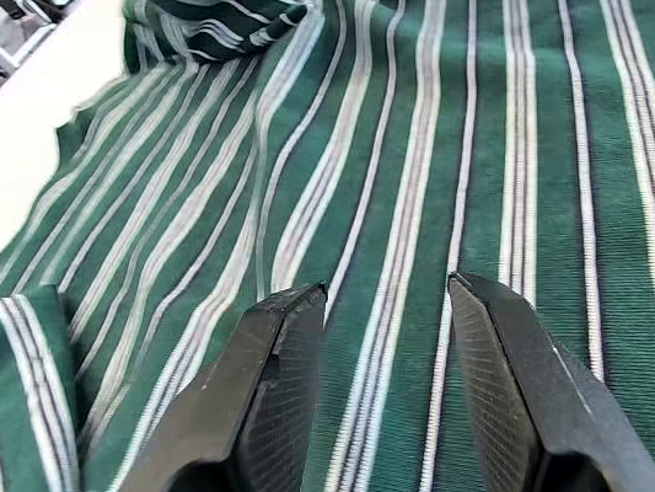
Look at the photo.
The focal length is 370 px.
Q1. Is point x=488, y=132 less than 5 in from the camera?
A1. No

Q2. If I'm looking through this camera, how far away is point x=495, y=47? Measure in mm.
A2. Approx. 204 mm

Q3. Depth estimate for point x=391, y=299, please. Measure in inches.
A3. Approx. 6.1 in

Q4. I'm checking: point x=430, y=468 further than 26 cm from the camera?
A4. No

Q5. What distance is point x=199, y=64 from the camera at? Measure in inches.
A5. Approx. 14.2 in

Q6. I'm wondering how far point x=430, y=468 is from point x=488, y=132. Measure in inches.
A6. Approx. 5.9 in

